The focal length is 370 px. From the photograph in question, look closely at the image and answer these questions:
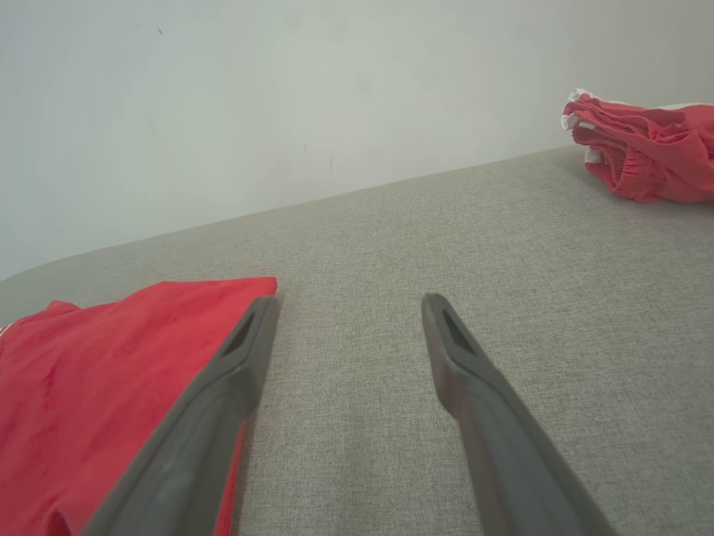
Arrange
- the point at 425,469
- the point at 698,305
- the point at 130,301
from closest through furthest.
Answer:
1. the point at 425,469
2. the point at 698,305
3. the point at 130,301

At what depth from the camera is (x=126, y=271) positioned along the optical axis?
1.317ft

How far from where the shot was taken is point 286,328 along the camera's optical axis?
24.8cm

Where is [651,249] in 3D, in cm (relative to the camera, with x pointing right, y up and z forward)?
(19.0, 1.2, 22.9)

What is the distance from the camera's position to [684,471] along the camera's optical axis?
129mm

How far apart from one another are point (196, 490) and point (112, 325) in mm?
225

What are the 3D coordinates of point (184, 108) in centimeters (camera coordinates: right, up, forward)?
(-27.5, 25.3, 59.9)

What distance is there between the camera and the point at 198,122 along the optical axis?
609mm

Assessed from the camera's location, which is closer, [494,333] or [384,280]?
[494,333]

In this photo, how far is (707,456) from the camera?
13.1 cm

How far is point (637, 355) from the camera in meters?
0.172

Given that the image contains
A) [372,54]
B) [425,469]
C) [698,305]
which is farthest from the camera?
[372,54]

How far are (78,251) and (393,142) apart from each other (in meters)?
0.668

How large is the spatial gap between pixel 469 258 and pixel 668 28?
526mm

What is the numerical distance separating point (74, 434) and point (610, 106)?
44.6 centimetres

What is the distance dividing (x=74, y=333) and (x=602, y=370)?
1.047 feet

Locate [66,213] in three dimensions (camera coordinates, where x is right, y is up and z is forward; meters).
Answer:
(-0.559, 0.105, 0.705)

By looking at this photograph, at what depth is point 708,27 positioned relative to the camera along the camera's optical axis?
488mm

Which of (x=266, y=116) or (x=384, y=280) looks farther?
(x=266, y=116)

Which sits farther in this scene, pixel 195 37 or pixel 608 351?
pixel 195 37

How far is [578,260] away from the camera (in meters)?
0.236

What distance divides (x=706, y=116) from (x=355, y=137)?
0.430 m

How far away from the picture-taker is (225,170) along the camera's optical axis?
64.4cm
